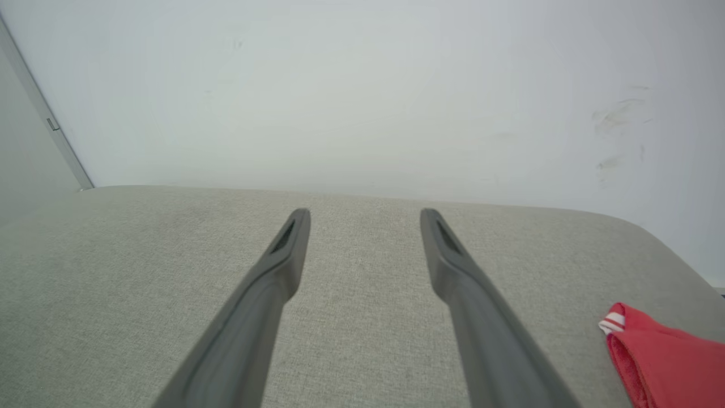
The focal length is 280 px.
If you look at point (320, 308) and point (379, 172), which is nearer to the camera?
point (320, 308)

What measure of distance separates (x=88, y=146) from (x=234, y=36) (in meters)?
0.638

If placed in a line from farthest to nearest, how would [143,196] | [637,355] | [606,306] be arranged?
[143,196]
[606,306]
[637,355]

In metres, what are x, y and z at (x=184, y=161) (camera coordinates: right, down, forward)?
(-0.481, -0.106, 0.746)

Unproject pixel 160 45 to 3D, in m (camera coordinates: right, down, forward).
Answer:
(-0.453, -0.349, 0.603)

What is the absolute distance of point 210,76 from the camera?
614 millimetres

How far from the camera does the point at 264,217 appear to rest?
1.403 feet

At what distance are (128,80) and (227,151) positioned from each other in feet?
0.966

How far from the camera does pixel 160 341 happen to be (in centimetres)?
24.6

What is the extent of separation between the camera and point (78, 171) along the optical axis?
0.855m

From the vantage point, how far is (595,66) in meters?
0.469

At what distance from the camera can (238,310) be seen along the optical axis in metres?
0.067

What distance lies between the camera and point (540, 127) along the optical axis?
0.531 metres

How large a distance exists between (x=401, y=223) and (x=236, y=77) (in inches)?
19.50

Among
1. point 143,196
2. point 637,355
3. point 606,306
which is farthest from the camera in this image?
point 143,196

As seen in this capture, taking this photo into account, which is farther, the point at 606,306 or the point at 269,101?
the point at 269,101

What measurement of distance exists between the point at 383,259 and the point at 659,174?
613 mm

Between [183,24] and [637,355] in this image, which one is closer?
[637,355]

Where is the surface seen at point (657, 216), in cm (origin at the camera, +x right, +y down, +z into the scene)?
(63.1, 3.5, 56.1)

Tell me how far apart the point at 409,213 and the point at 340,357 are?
0.244 m

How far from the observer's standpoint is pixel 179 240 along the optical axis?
0.380 metres

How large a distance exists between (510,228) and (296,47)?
511 mm

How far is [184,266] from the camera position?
0.332m
